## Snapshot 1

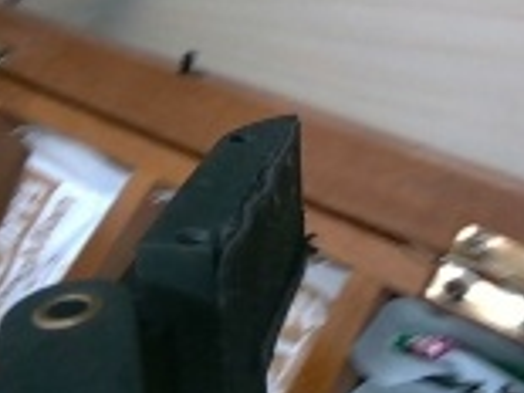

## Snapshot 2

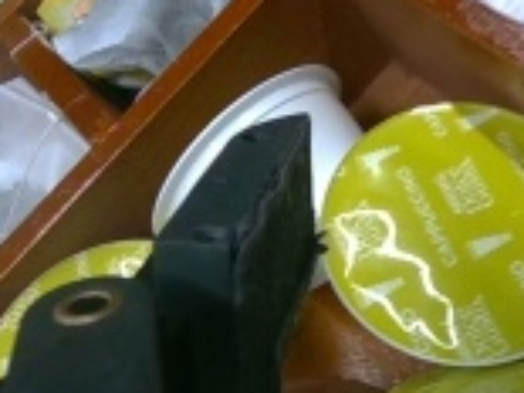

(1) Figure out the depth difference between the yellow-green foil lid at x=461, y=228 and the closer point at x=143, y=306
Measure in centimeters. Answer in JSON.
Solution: {"answer_cm": 5.6}
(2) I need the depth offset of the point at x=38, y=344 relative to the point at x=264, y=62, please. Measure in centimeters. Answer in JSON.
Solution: {"answer_cm": -9.6}
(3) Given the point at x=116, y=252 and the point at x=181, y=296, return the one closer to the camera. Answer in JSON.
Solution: {"answer": "point at x=181, y=296"}
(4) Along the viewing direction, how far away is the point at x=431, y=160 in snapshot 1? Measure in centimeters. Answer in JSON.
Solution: {"answer_cm": 14.7}
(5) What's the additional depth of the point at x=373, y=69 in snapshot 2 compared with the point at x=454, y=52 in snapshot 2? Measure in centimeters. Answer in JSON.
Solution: {"answer_cm": 4.6}
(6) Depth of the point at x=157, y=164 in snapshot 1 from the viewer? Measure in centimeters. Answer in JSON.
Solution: {"answer_cm": 17.7}
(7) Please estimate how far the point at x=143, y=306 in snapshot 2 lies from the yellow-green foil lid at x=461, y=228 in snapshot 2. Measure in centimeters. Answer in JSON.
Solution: {"answer_cm": 7.3}
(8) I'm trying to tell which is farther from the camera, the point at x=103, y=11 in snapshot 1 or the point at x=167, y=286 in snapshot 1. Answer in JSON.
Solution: {"answer": "point at x=103, y=11 in snapshot 1"}
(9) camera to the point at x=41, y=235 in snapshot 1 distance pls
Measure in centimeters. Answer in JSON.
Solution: {"answer_cm": 20.7}
